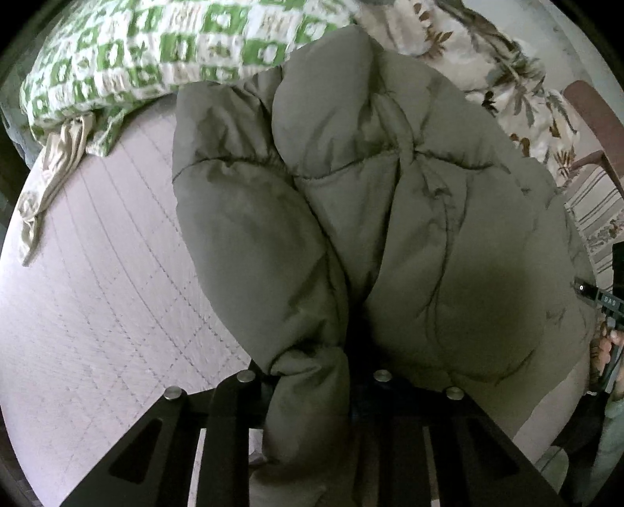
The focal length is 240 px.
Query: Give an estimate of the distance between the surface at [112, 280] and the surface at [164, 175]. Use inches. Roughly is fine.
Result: That's roughly 5 inches.
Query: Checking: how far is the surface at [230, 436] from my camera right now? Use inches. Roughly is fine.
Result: Maybe 2 inches.
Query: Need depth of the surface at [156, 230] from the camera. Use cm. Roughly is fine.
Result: About 21 centimeters.
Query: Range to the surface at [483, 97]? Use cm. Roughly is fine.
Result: Roughly 29 centimeters from the viewpoint.
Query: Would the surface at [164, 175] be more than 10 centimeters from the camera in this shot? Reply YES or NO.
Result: YES
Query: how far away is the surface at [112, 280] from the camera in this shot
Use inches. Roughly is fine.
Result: Close to 7 inches.
